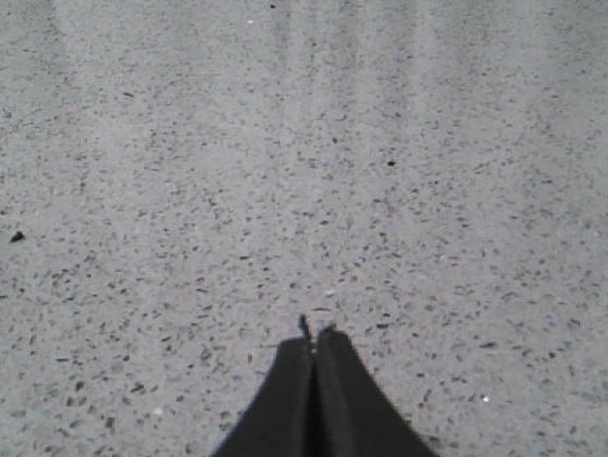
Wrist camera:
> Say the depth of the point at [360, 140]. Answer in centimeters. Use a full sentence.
The point at [360, 140] has a depth from the camera of 25.6 centimetres.
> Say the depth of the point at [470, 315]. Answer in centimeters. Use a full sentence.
The point at [470, 315] has a depth from the camera of 18.3 centimetres.
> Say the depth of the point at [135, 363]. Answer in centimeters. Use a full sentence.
The point at [135, 363] has a depth from the camera of 17.4 centimetres.
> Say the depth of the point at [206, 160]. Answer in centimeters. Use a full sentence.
The point at [206, 160] has a depth from the camera of 24.8 centimetres.
